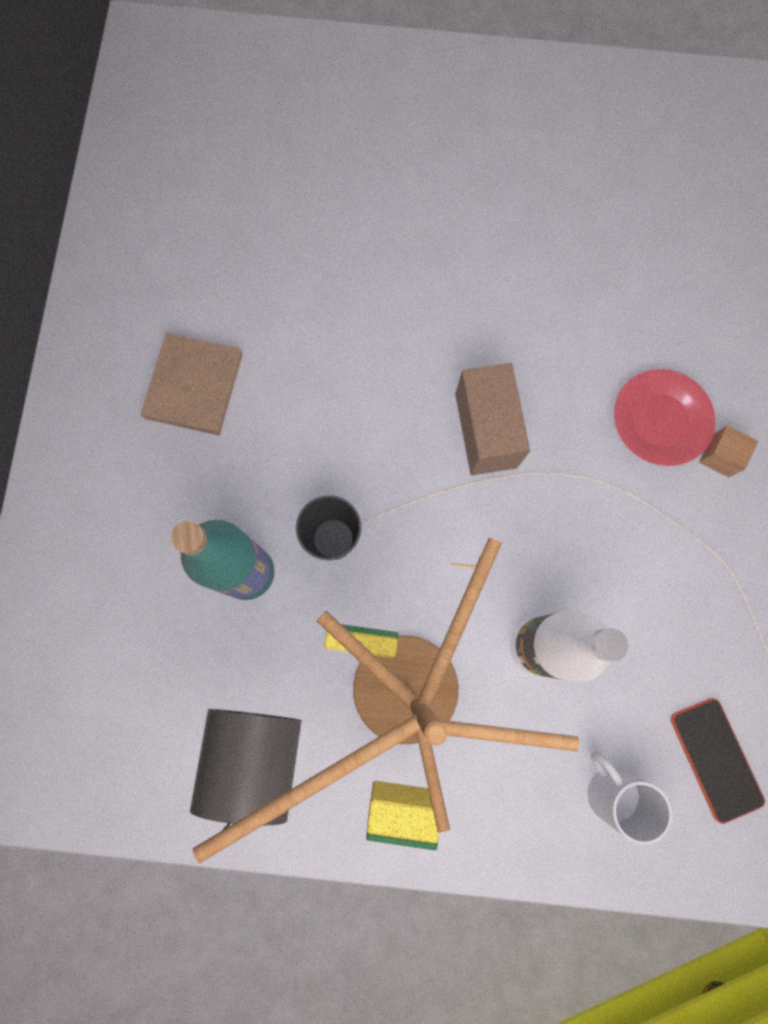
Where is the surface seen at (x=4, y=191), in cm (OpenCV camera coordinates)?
(-48.7, -41.1, 89.3)

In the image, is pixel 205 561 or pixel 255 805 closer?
pixel 255 805

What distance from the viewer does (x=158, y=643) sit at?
0.927 metres

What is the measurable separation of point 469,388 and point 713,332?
402 millimetres

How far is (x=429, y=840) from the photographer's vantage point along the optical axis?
2.035 ft

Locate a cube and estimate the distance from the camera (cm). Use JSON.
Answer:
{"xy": [729, 451], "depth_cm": 93.7}

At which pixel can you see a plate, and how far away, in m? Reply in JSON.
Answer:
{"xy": [664, 417], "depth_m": 0.989}

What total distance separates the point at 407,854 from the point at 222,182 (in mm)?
992

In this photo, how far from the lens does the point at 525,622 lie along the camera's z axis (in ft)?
2.958

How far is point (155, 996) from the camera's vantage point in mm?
1673

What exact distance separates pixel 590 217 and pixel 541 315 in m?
0.180

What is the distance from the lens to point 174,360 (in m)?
0.982

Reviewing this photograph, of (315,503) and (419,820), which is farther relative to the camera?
(315,503)

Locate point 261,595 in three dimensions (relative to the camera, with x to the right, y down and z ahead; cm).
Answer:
(-16.5, 11.3, 94.0)

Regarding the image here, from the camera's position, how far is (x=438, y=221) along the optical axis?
1052 mm

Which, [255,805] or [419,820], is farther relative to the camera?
[419,820]

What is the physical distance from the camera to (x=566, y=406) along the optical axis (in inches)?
39.21

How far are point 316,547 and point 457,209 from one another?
1.827ft

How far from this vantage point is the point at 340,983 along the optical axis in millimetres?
1681
